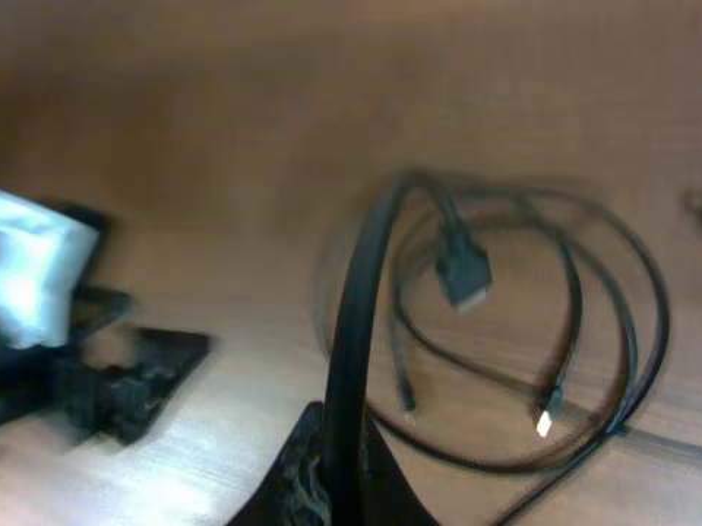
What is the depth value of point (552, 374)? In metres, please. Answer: 0.321
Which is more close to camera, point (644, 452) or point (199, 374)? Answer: point (644, 452)
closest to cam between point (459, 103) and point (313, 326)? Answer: point (459, 103)
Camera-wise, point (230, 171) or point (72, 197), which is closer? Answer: point (230, 171)
